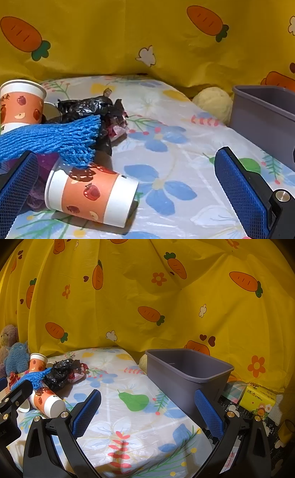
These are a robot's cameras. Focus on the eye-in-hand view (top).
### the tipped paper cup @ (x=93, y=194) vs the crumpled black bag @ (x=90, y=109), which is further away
the crumpled black bag

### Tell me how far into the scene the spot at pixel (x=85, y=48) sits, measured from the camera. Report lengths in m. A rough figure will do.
0.52 m

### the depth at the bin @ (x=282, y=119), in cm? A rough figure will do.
30 cm

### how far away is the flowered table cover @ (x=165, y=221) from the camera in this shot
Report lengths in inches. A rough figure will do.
9 in

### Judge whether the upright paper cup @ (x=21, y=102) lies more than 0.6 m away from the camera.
no

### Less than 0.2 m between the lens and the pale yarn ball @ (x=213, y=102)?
no

